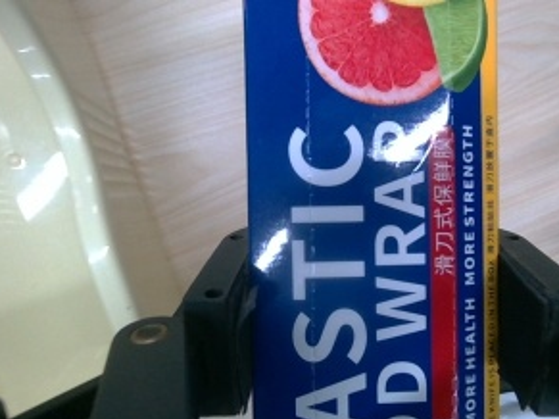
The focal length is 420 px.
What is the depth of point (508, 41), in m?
0.338
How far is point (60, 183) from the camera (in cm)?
27.9
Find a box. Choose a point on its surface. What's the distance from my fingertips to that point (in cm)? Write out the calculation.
Where the fingertips would meet: pixel (364, 258), depth: about 11.4 cm
Box: pixel (371, 106), depth: about 8.4 cm
Ahead = object depth - fingertip depth = 8.4 - 11.4 = -3.0 cm
Right of the fingertips: about -0.1 cm
Down from the fingertips: about -3.2 cm
Straight-line distance = sqrt(ahead^2 + right^2 + down^2) = sqrt((-3.0)^2 + (-0.1)^2 + (-3.2)^2) = 4.4 cm
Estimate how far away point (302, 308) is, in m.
0.083
